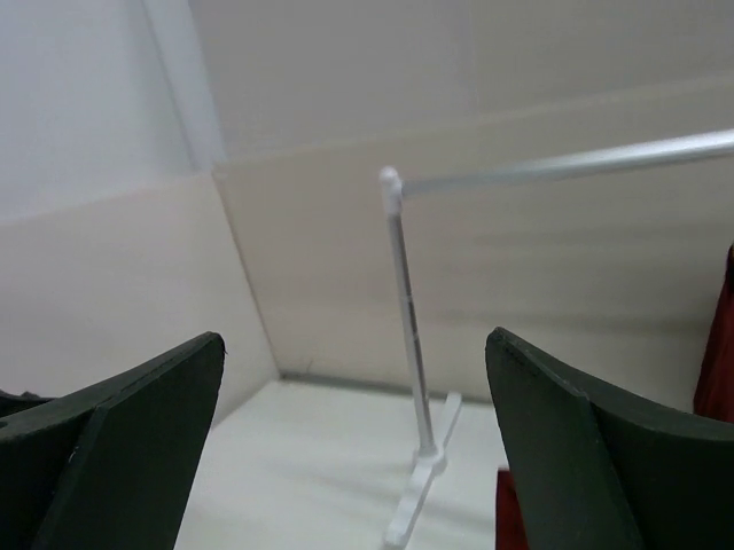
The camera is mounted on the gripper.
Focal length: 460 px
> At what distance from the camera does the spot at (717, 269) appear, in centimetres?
approximately 68.8 centimetres
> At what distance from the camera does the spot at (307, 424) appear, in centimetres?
approximately 98.8 centimetres
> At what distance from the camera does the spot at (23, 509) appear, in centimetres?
approximately 6.5 centimetres
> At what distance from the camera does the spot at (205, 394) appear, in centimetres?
approximately 13.2 centimetres
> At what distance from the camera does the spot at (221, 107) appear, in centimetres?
approximately 106.3 centimetres
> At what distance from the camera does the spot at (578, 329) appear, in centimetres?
approximately 82.1 centimetres
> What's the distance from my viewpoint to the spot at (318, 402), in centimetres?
approximately 106.3 centimetres
